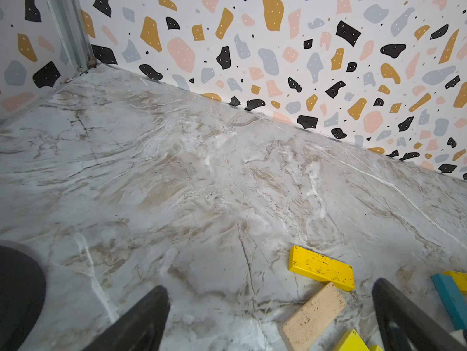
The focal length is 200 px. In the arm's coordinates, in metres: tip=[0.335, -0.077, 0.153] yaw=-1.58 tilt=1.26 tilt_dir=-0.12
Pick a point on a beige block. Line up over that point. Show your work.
Beige block: pixel (308, 323)
Spot straight below the gripper: (218, 341)
Gap right in the picture ≈ 0.094 m
Gap up in the picture ≈ 0.017 m
Picture right, in the arm's axes = (cos(yaw), sin(yaw)) = (cos(-1.58), sin(-1.58)) = (-0.009, -1.000)
Picture up, in the arm's axes = (-sin(yaw), cos(yaw)) = (1.000, -0.009)
Move = gap right * picture right + gap up * picture up = 0.094 * (-0.009, -1.000) + 0.017 * (1.000, -0.009) = (0.016, -0.094) m
New position = tip + move = (0.335, -0.077) + (0.016, -0.094) = (0.351, -0.171) m
Length of the move = sqrt(0.016^2 + (-0.094)^2) = 0.095 m
Lined up before the move (within 0.02 m)? 0.095 >= 0.02, so no
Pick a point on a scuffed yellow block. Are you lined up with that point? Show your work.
Scuffed yellow block: pixel (349, 338)
Spot straight below the gripper: (218, 341)
Gap right in the picture ≈ 0.146 m
Gap up in the picture ≈ 0.007 m
Picture right, in the arm's axes = (cos(yaw), sin(yaw)) = (cos(-1.58), sin(-1.58)) = (-0.009, -1.000)
Picture up, in the arm's axes = (-sin(yaw), cos(yaw)) = (1.000, -0.009)
Move = gap right * picture right + gap up * picture up = 0.146 * (-0.009, -1.000) + 0.007 * (1.000, -0.009) = (0.006, -0.146) m
New position = tip + move = (0.335, -0.077) + (0.006, -0.146) = (0.341, -0.223) m
Length of the move = sqrt(0.006^2 + (-0.146)^2) = 0.146 m
Lined up (within 0.02 m)? 0.146 >= 0.02, so no
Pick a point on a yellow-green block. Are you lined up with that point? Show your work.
Yellow-green block: pixel (312, 265)
Spot straight below the gripper: (218, 341)
Gap right in the picture ≈ 0.108 m
Gap up in the picture ≈ 0.078 m
Picture right, in the arm's axes = (cos(yaw), sin(yaw)) = (cos(-1.58), sin(-1.58)) = (-0.009, -1.000)
Picture up, in the arm's axes = (-sin(yaw), cos(yaw)) = (1.000, -0.009)
Move = gap right * picture right + gap up * picture up = 0.108 * (-0.009, -1.000) + 0.078 * (1.000, -0.009) = (0.077, -0.109) m
New position = tip + move = (0.335, -0.077) + (0.077, -0.109) = (0.412, -0.186) m
Length of the move = sqrt(0.077^2 + (-0.109)^2) = 0.133 m
Lined up (within 0.02 m)? 0.133 >= 0.02, so no
